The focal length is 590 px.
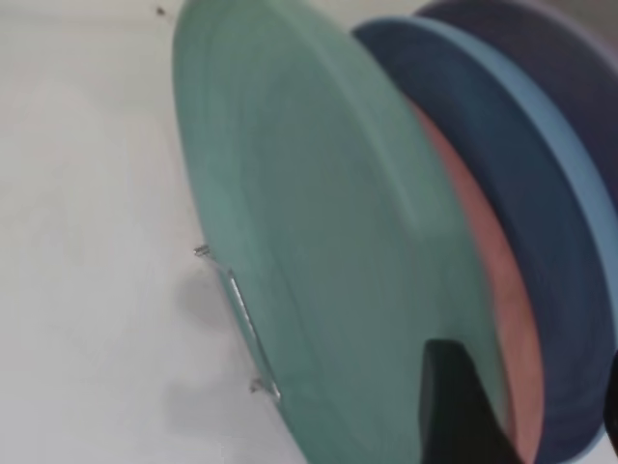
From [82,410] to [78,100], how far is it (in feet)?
0.57

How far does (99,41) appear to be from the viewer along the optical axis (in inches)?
13.36

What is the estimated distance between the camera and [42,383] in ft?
1.06

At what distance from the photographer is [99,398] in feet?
1.07

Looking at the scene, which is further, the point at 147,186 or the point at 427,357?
the point at 147,186

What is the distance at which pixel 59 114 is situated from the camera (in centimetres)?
33.2

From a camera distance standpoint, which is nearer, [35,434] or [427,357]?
[427,357]

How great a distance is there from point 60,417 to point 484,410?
0.942 feet

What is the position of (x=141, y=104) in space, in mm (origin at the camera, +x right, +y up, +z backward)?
(-94, 77, -342)

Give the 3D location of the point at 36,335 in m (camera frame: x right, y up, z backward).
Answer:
(-0.145, -0.054, -0.322)

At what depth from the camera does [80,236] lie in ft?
1.08

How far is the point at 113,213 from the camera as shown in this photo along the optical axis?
33.5 centimetres

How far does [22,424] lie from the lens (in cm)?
31.8

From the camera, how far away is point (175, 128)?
346mm

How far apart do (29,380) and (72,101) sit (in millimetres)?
155

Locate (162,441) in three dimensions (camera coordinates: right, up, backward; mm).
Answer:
(-79, -115, -333)

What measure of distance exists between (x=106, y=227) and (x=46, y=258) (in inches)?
1.39

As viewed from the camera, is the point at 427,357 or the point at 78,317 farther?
the point at 78,317

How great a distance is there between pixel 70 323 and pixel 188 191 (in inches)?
3.86

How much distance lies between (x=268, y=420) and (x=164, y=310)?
0.291 ft

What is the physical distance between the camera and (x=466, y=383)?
104 mm
